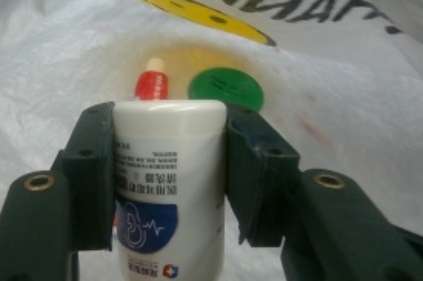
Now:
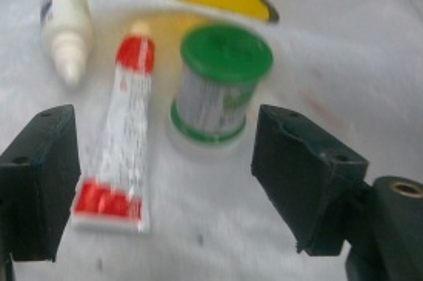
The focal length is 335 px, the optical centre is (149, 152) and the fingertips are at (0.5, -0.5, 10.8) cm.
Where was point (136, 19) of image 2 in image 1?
[151, 51]
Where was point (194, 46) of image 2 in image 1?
[200, 84]
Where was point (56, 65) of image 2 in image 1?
[84, 97]
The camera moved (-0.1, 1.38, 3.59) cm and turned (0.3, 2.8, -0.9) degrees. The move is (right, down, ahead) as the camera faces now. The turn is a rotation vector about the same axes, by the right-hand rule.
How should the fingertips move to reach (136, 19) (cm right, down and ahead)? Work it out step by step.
Same point in image 1: (151, 51)
Lens distortion: small
Corrected for the turn = (151, 51) rotated by (-0.3, -2.8, 0.9) degrees = (136, 53)
Disparity in y = 53 − 19 = 34 px
Pixels from centre = 53 − 152 = -99 px
Depth = (focal length × move down − pixels from centre × move ahead) / disparity = (335 × 1.38 − (-99) × 3.59) / 34 = (462.3 − (-355.41)) / 34 = 817.71 / 34 = 24.1 cm
Right of the camera = (x − centre x) × depth / focal length = (136 − 149) × 24.1 / 335 = -0.9 cm
Down from the camera = (y − centre y) × depth / focal length = (19 − 152) × 24.1 / 335 = -9.6 cm
Offset = (right, down, depth) − fingertips = (-0.9, -9.6, 24.1) − (0.5, -0.5, 10.8) = (-1.4, -9.1, 13.3) cm
Would the fingertips close on that exact spot? no
